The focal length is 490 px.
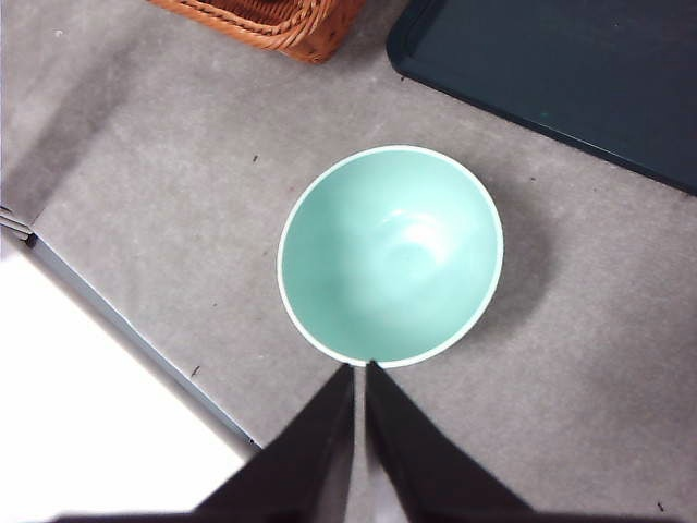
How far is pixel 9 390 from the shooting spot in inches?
14.94

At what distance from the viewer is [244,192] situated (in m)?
0.362

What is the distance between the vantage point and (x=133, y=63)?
0.442 metres

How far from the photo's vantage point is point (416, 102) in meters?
0.336

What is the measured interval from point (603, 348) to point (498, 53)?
196 mm

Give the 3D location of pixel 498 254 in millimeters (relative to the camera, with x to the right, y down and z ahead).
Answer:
(65, -3, 227)

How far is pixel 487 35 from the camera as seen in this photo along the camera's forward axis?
330mm

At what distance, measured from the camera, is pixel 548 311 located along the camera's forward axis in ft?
0.888

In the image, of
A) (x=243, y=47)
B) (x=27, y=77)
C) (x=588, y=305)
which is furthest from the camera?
(x=27, y=77)

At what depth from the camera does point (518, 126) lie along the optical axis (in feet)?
1.010

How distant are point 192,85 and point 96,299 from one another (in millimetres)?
189

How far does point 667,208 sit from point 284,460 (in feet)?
0.875

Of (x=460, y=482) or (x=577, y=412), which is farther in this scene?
(x=577, y=412)

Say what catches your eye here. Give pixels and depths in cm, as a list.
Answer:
- teal bowl (391,256): 30.3 cm

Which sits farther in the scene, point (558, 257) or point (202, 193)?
point (202, 193)

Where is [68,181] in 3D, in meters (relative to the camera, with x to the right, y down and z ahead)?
(-0.250, -0.068, 0.427)

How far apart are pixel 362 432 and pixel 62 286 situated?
272 millimetres

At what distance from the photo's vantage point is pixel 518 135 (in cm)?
30.6
